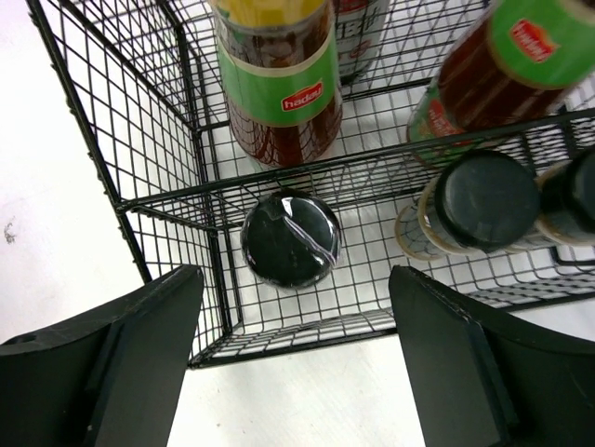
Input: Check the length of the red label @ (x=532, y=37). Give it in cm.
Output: 1.4 cm
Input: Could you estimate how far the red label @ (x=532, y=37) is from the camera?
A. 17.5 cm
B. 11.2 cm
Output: B.
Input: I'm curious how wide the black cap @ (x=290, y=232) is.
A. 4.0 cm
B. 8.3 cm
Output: A.
